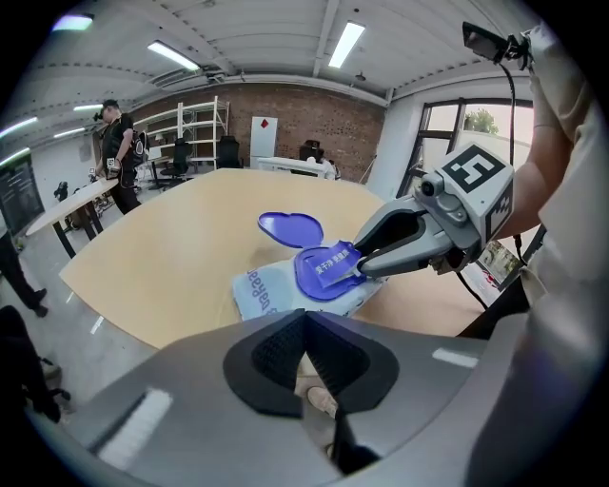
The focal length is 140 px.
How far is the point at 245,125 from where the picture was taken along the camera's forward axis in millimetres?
2988

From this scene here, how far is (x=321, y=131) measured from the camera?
3.154m

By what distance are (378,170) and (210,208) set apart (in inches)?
163.29

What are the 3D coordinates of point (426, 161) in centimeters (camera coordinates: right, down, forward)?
(248.8, -160.9, 213.7)

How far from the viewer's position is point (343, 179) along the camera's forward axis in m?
3.884

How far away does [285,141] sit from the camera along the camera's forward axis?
129.81 inches

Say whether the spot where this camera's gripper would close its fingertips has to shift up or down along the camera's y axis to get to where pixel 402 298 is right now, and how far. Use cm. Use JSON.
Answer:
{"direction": "down", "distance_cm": 4.8}

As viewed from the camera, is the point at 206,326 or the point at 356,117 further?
the point at 356,117

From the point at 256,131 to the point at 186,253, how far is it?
352.1cm

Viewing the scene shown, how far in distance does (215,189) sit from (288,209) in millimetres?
336

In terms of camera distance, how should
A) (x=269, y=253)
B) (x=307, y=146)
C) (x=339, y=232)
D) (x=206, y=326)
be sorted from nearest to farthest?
(x=206, y=326) < (x=269, y=253) < (x=339, y=232) < (x=307, y=146)

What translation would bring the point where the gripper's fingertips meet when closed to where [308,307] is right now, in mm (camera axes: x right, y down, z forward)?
(-3, 13, 25)

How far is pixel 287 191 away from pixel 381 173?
12.051ft

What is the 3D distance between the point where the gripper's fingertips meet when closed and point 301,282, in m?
0.040

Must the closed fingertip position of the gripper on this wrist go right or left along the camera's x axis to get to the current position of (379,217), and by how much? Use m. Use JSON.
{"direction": "right", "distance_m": 0.090}

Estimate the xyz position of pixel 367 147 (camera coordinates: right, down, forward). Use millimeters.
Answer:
(1763, -2555, 3342)

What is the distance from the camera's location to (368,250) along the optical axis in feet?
0.585

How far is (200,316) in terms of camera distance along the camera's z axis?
0.144m

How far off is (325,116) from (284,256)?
4.180 metres

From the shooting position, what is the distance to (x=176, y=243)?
23.6 centimetres

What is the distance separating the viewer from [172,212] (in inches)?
12.74

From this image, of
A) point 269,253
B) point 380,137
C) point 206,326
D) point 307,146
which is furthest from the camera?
point 380,137

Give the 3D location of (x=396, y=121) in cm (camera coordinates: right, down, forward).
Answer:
(217.9, -281.4, 242.3)

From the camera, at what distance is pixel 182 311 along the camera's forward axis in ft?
0.461

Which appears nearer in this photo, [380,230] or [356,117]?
[380,230]

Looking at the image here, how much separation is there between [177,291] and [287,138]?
4.139 m

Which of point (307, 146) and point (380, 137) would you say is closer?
point (307, 146)
